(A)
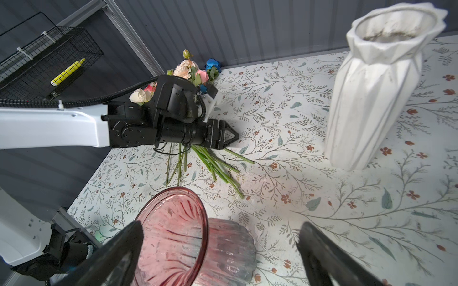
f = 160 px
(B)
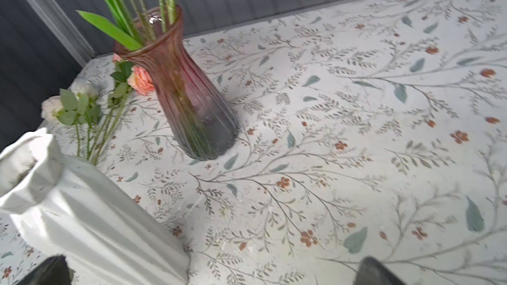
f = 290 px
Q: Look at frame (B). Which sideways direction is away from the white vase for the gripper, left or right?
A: Right.
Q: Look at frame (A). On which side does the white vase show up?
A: Right.
